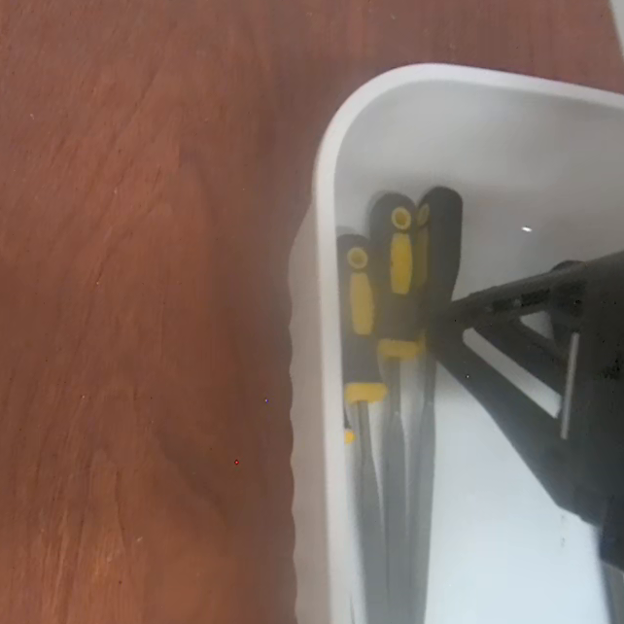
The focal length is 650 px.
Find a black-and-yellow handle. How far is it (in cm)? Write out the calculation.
Position in the image: (354, 251)
Edges: (352, 235), (365, 402)
Apparent span = sqrt((365 - 352)^2 + (402 - 235)^2) = 168 px
Physical span: about 6.5 cm
Distance from the camera = focal length * physical span / apparent span = 650 * 6.5 / 168 = 25.1 cm
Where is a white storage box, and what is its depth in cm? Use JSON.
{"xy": [580, 174], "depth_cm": 26.7}
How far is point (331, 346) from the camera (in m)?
0.20
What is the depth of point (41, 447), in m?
0.23
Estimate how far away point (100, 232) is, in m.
0.25
